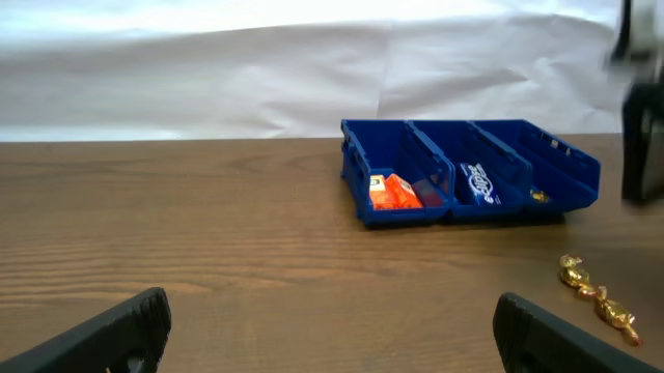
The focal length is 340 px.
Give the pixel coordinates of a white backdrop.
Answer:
(209,73)

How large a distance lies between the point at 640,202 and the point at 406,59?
0.41 meters

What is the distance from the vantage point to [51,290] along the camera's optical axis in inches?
12.01

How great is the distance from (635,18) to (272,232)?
1.217ft

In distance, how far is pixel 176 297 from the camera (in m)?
0.30

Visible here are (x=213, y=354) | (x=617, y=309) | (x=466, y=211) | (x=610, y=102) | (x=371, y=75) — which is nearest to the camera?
(x=213, y=354)

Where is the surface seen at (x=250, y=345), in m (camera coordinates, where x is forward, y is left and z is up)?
(0.269, 0.059, -0.127)

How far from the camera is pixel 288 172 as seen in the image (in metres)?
0.51

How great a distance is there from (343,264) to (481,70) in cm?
46.0

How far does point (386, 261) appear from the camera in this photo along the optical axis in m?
0.36

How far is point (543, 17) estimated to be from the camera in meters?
0.56

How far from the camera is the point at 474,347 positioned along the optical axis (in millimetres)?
276

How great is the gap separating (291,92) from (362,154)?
0.24 meters

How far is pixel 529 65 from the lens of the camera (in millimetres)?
606

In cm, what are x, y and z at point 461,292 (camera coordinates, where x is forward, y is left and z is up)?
(32.6, -13.3, -10.2)

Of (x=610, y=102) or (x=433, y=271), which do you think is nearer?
(x=433, y=271)

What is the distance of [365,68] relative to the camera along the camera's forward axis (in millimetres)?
564

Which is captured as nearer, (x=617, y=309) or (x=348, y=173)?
(x=617, y=309)
